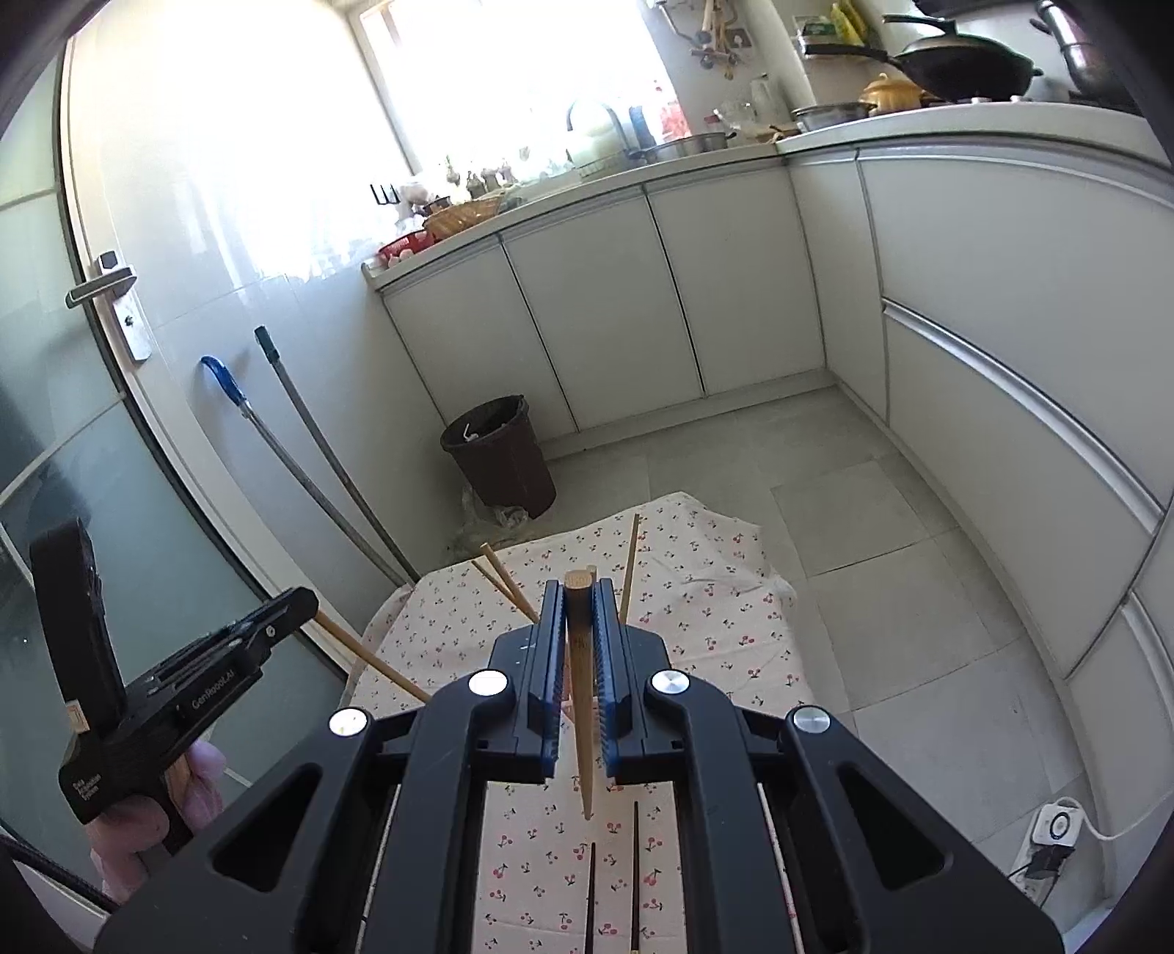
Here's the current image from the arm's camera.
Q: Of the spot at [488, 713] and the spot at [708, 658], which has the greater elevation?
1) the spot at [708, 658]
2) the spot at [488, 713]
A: 2) the spot at [488, 713]
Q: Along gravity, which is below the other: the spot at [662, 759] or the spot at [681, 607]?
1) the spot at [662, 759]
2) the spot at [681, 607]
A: 2) the spot at [681, 607]
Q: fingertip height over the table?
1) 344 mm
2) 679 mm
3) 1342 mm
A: 1) 344 mm
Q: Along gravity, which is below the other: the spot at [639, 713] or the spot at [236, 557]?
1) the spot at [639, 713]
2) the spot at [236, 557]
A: 2) the spot at [236, 557]
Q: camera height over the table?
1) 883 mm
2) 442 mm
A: 2) 442 mm
